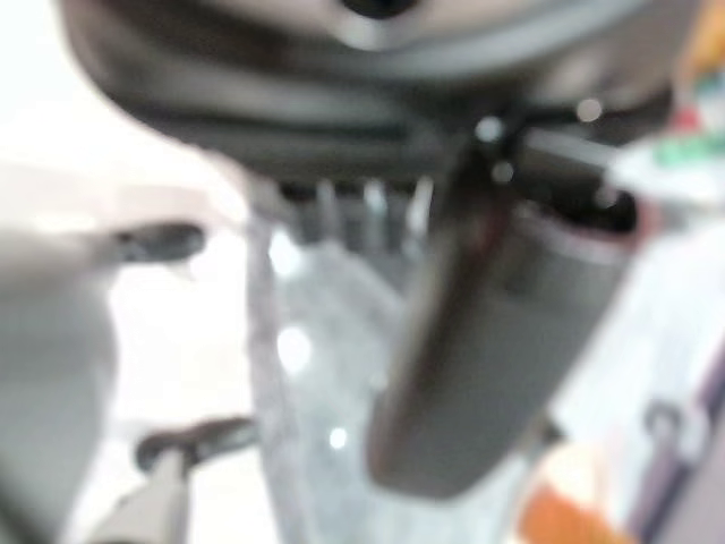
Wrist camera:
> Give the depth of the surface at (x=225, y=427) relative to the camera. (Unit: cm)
54.9
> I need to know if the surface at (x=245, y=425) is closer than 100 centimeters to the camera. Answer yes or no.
yes
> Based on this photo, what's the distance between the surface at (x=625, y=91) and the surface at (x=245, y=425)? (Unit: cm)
63.4
